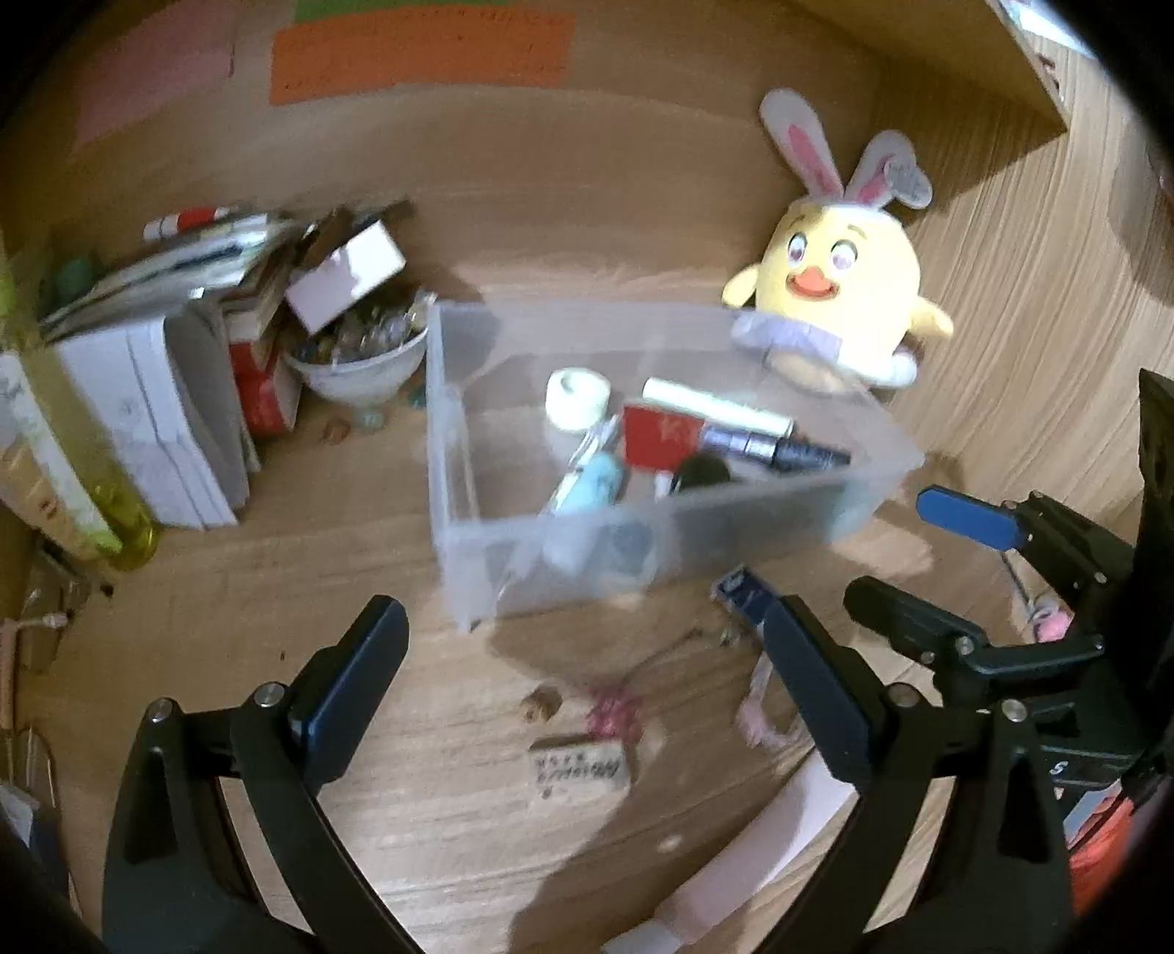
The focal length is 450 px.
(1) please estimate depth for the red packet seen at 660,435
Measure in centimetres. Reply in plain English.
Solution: The estimated depth of the red packet seen at 660,435 from the camera is 26.6 centimetres.
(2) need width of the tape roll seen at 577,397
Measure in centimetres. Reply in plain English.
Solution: For the tape roll seen at 577,397, the width is 3.8 centimetres.
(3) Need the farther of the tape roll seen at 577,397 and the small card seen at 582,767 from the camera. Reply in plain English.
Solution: Of the tape roll seen at 577,397 and the small card seen at 582,767, the one with the larger depth is the tape roll.
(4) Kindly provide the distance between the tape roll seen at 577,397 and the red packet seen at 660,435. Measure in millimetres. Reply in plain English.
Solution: The distance of the tape roll seen at 577,397 from the red packet seen at 660,435 is about 55 millimetres.
